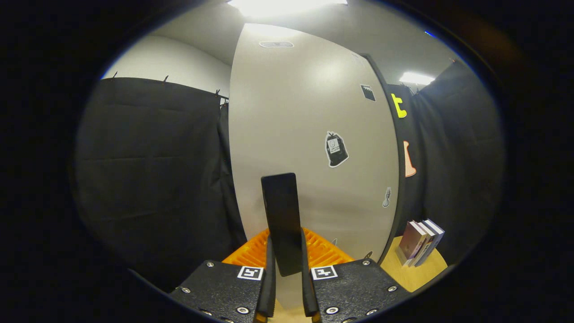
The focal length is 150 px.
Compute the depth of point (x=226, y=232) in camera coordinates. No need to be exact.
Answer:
about 0.99 m
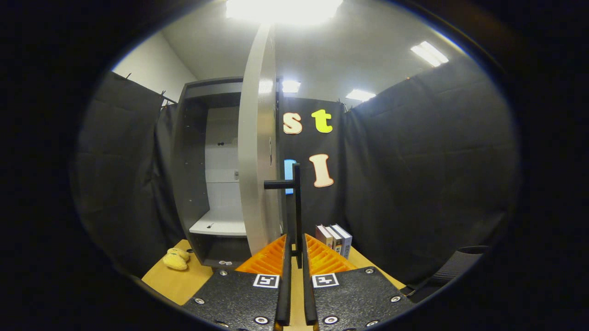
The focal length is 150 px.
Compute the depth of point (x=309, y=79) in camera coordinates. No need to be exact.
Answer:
about 2.28 m
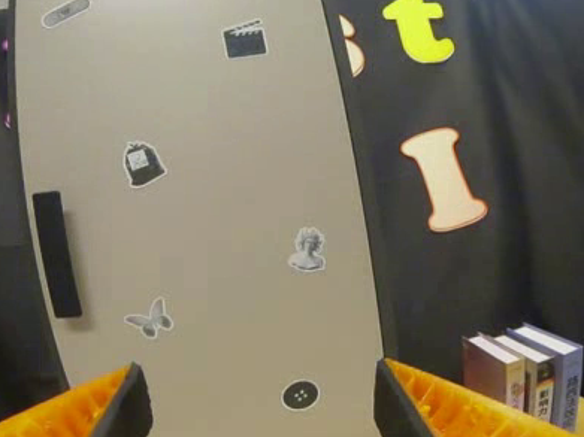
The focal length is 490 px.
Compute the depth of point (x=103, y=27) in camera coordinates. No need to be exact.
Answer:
about 0.48 m
